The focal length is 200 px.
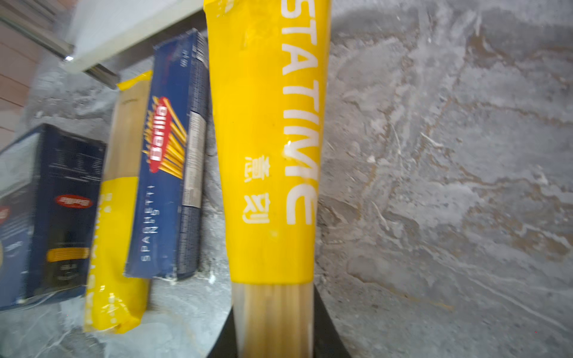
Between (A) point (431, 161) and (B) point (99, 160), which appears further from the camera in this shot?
(B) point (99, 160)

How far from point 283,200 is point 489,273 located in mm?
159

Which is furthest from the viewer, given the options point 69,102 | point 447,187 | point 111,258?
point 69,102

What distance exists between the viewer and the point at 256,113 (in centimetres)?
7.5

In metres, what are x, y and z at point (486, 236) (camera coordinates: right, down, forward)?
(0.143, 0.038, 0.133)

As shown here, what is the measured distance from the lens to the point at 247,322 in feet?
0.199

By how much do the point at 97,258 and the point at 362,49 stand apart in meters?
0.347

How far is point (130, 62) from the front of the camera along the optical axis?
34.9 centimetres

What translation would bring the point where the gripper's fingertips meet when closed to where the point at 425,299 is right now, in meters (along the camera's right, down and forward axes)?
(0.107, 0.030, 0.043)

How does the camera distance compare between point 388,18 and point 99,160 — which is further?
point 99,160

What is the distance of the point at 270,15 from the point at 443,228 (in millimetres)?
168

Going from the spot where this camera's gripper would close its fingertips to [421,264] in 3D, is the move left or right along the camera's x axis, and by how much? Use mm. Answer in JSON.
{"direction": "right", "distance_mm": 107}

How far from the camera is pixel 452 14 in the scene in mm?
173

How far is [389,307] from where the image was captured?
0.143 m

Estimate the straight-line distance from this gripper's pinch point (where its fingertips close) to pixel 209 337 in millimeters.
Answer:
141

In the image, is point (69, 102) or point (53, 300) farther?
point (69, 102)

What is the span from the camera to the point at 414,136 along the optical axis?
162mm

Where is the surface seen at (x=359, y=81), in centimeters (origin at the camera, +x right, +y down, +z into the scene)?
(8.3, -8.3, 19.0)

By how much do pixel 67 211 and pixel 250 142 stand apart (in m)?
0.303

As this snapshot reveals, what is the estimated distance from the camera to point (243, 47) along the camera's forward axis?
8.0cm

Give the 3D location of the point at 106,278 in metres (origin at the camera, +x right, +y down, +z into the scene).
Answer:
(-0.173, 0.101, 0.209)

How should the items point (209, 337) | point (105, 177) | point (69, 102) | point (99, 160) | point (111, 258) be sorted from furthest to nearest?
point (69, 102), point (99, 160), point (105, 177), point (111, 258), point (209, 337)

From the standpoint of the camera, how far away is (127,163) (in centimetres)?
24.7

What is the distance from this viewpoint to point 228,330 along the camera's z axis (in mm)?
63

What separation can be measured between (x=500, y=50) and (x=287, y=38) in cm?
19.2

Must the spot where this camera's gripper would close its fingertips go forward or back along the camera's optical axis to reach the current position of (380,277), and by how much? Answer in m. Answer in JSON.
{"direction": "forward", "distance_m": 0.055}

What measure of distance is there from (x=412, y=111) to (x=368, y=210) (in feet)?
0.284
